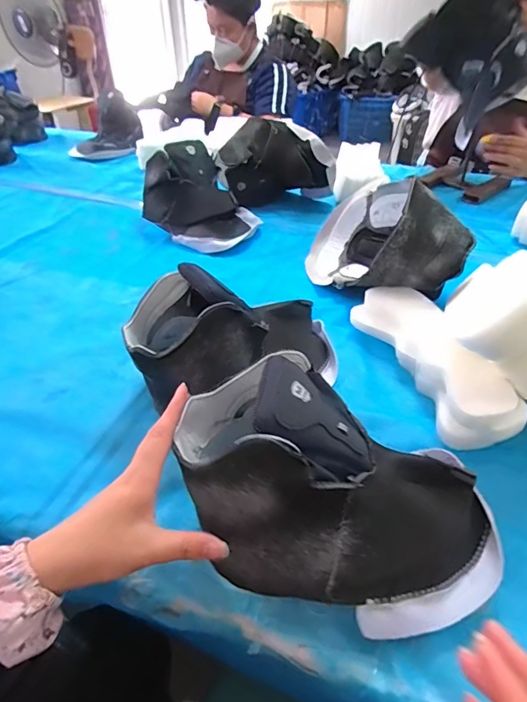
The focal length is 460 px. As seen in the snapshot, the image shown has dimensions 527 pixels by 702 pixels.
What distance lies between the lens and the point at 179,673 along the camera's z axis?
2.574 ft

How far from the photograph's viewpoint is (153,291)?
0.520 metres

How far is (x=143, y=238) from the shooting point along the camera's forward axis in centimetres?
89.6

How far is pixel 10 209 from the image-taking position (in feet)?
3.401

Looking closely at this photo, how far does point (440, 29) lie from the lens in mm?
898

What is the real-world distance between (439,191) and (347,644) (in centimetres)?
93.0

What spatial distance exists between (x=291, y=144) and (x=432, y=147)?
26.17 inches

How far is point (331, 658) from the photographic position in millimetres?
345

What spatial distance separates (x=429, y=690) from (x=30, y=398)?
0.499 metres

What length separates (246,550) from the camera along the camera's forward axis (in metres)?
0.344

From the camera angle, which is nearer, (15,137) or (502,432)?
(502,432)

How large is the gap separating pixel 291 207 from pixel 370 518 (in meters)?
0.818

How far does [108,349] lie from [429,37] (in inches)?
34.63

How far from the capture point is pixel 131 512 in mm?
318

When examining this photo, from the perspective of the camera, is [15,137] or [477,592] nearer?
[477,592]

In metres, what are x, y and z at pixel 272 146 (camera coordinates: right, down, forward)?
(0.019, -0.421, 0.934)

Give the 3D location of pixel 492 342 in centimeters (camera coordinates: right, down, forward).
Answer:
(20.5, -0.7, 40.8)

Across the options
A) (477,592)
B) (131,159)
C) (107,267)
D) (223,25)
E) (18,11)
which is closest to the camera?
(477,592)

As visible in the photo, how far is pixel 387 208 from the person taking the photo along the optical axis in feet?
2.366

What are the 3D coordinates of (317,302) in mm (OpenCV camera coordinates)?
(83, -75, 700)

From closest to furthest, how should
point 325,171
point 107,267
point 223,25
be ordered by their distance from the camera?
point 107,267 → point 325,171 → point 223,25

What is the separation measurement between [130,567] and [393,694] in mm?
213

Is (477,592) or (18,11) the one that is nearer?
(477,592)
